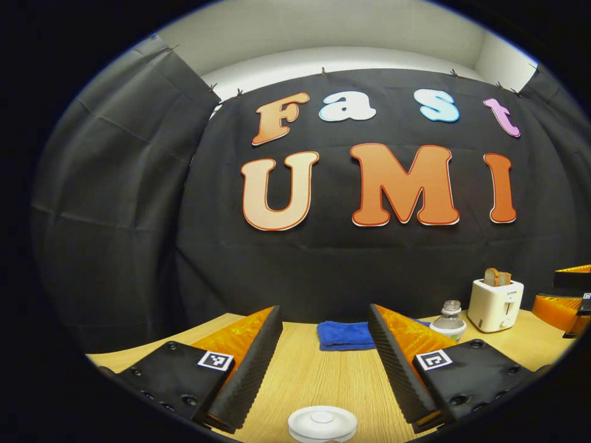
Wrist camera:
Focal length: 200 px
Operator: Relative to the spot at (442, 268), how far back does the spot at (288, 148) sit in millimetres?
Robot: 222mm
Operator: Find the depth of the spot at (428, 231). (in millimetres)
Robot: 491mm
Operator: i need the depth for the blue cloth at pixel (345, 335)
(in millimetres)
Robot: 433mm
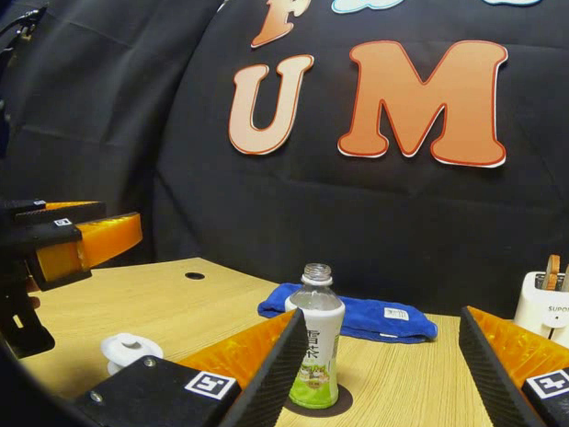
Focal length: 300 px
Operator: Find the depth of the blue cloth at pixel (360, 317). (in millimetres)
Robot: 520mm
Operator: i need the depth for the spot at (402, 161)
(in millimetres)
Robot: 523mm
